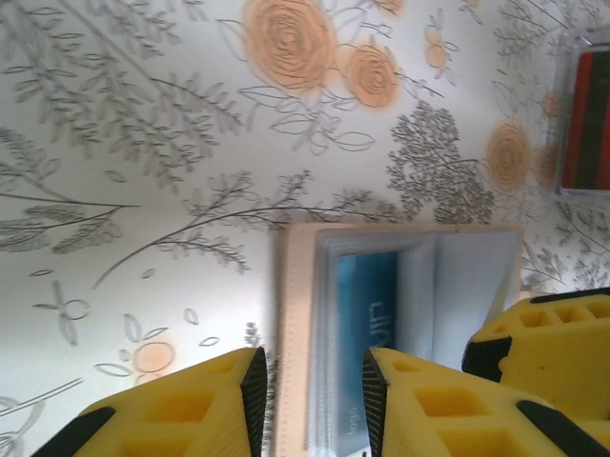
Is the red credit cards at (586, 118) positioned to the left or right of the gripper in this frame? right
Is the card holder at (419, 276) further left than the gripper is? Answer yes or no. No.
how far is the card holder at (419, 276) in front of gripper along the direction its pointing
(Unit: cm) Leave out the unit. 8.1
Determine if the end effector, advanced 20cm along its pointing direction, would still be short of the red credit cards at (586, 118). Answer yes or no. No.
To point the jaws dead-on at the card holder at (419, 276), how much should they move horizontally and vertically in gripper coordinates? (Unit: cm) 5.1 right and 2.6 down
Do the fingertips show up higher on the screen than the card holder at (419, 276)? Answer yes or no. No.
